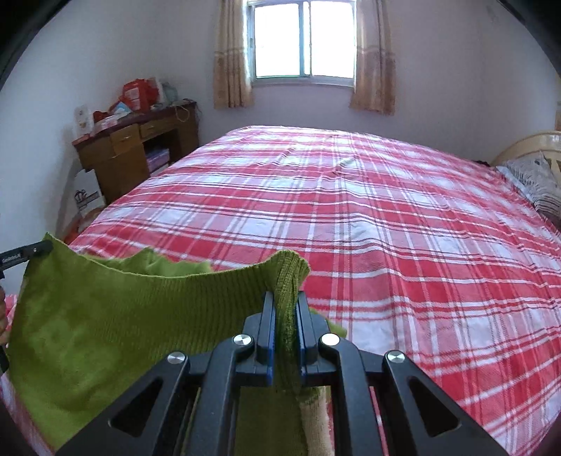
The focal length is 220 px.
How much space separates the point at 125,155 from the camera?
1.120 m

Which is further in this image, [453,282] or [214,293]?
[453,282]

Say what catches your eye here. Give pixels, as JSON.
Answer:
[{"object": "striped pillow", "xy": [536, 182]}]

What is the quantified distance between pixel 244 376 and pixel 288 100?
2.010m

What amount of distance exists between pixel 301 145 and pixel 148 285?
2.311 ft

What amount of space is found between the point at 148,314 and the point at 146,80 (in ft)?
7.313

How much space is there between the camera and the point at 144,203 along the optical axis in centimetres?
38.5

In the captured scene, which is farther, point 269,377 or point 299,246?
point 299,246

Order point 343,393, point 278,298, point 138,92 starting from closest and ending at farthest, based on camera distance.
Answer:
point 343,393 → point 278,298 → point 138,92

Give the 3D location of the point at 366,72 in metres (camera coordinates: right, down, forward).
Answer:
(0.674, -1.356, 1.227)

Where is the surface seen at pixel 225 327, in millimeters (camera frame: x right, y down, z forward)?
(-39, 59, 137)

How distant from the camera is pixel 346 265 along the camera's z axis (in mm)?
258

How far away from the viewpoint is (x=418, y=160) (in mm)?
658

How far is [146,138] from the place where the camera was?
1.287 m

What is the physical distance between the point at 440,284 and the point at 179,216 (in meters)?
0.416

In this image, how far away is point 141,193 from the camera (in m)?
0.434

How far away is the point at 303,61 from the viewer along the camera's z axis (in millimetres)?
1399

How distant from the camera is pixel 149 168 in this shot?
4.706 ft
